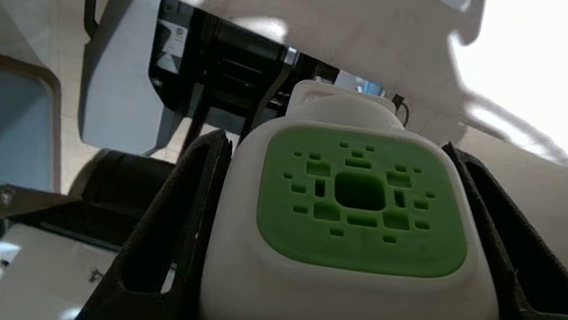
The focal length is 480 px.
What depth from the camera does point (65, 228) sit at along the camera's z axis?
363 millimetres

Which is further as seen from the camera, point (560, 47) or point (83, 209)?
point (83, 209)

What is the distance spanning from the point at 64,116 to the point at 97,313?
1.423m

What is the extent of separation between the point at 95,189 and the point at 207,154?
349 millimetres

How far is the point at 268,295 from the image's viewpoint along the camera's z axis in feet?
0.240

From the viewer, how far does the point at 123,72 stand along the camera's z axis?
3.093ft

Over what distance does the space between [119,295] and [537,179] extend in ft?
4.228

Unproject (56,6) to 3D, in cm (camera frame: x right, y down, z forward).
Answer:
(-53.7, -36.3, 115.9)

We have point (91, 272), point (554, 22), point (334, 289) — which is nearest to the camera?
point (334, 289)

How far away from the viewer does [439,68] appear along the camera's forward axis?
0.920ft

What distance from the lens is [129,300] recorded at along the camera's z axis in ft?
0.245

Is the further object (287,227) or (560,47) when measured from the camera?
(560,47)

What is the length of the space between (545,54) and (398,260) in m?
0.241

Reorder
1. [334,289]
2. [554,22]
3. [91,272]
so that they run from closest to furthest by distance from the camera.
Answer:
[334,289] → [554,22] → [91,272]

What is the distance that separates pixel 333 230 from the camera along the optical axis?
8.1 cm

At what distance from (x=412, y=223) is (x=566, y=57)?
237 millimetres

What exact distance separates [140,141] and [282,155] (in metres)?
0.992

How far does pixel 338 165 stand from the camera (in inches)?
3.62

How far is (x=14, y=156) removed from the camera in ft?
3.855

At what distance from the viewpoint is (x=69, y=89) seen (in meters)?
1.309

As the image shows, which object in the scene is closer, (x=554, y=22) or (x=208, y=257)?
(x=208, y=257)

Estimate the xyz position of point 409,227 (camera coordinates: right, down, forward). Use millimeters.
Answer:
(22, 12, 83)

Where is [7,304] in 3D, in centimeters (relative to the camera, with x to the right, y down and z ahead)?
(-17.6, 9.2, 30.8)
